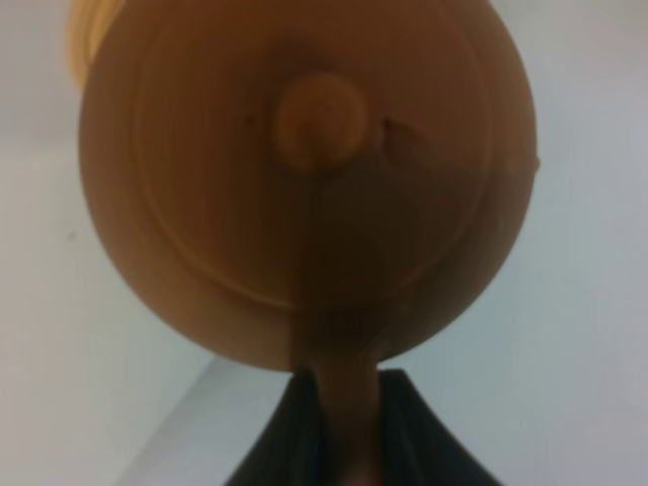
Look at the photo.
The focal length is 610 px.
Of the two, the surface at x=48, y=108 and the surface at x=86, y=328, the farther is the surface at x=86, y=328.
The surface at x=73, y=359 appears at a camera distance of 334mm.
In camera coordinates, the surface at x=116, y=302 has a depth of 322mm.
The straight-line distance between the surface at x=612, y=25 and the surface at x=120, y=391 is 352mm.
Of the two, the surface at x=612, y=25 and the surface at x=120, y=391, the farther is the surface at x=120, y=391.
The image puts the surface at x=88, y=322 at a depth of 317mm.
